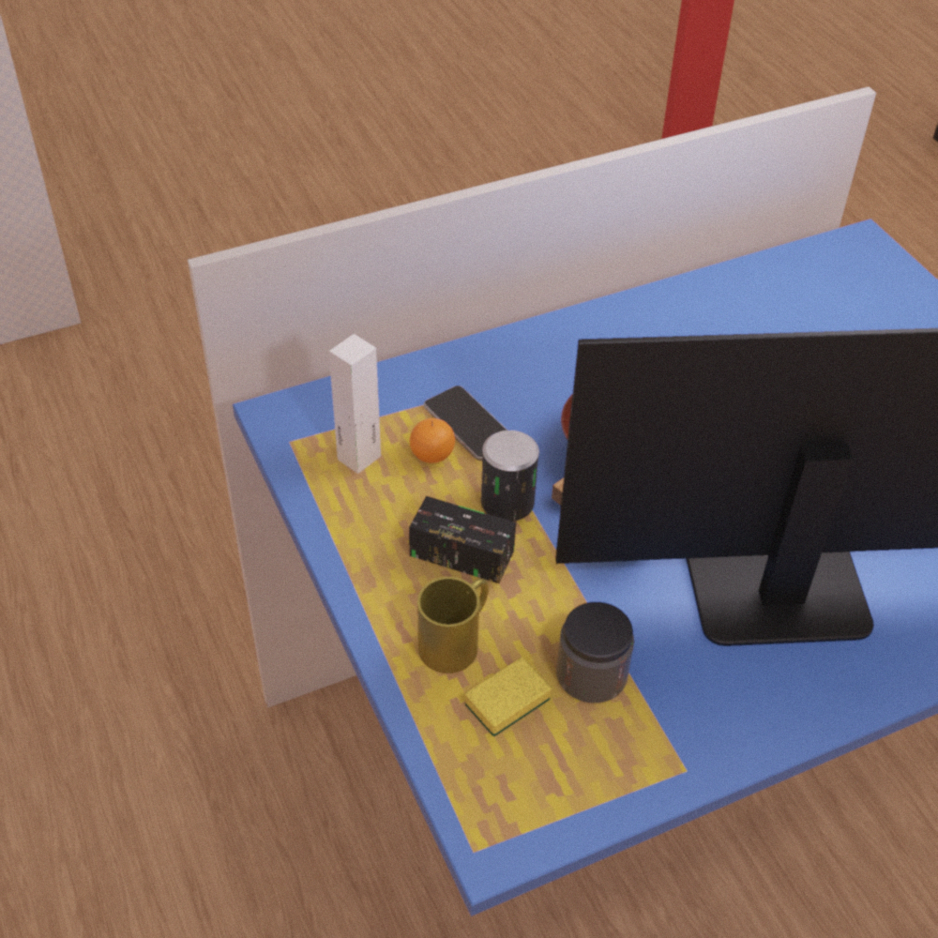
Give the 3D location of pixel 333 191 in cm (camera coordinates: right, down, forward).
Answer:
(-40.0, -81.7, 386.0)

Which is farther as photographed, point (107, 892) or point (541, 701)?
point (107, 892)

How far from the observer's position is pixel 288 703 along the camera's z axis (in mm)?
2658

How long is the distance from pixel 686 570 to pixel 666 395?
0.38 m

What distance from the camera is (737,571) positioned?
1.72 meters

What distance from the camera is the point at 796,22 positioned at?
459.3 cm

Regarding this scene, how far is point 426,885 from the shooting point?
239.7 centimetres

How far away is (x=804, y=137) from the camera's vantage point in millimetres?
2174

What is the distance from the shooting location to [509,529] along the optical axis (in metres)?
1.69

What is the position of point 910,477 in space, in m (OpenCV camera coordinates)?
(0.524, 0.011, 1.554)

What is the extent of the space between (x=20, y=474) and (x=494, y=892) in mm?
2025

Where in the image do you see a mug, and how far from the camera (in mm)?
(449, 609), 1632 mm

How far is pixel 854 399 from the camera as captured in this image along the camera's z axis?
57.08 inches

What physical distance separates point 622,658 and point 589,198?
83.6cm

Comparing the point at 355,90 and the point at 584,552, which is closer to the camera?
the point at 584,552

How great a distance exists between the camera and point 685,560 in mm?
1739

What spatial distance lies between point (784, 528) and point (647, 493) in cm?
17.5

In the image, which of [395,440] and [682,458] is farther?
[395,440]

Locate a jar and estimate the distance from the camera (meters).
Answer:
[595,652], 1.517 meters
